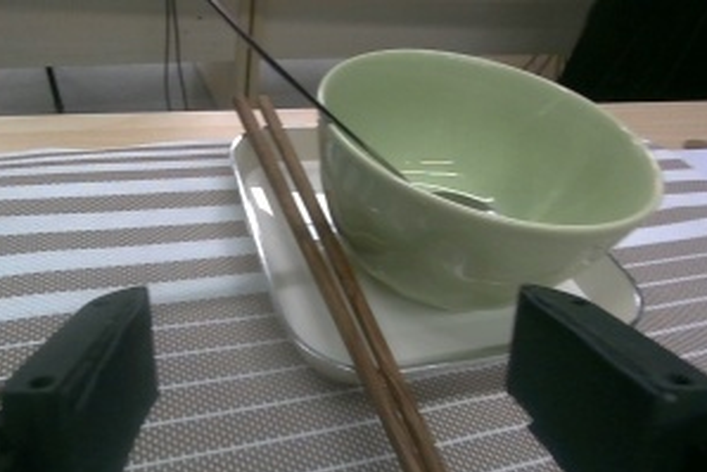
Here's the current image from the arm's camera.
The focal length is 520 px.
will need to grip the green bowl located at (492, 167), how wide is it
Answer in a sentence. The span of the green bowl located at (492, 167) from edge to edge is 11 cm.
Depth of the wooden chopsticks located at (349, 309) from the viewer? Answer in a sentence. The wooden chopsticks located at (349, 309) is at a depth of 18 cm.
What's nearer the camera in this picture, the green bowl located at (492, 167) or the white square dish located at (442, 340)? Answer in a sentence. Checking the green bowl located at (492, 167) against the white square dish located at (442, 340), the one with less depth is the white square dish.
